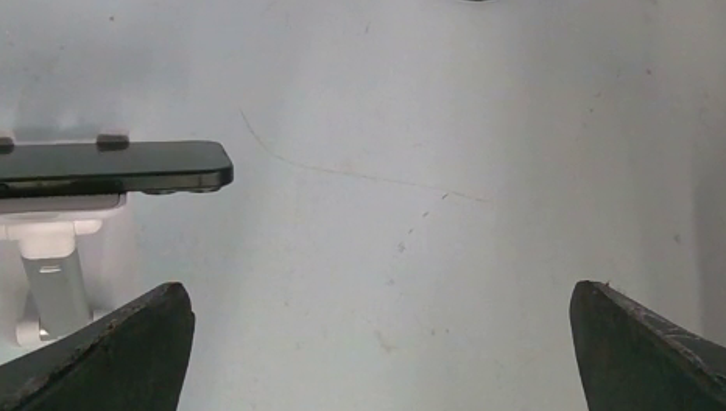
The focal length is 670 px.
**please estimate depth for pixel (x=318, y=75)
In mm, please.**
433 millimeters

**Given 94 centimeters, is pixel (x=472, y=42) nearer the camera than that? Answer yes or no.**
Yes

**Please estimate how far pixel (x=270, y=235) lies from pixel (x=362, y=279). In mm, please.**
60 millimeters

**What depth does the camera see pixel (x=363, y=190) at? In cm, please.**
41.6 centimeters

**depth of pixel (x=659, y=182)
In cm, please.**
48.4 centimeters

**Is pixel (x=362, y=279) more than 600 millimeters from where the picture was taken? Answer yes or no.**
No

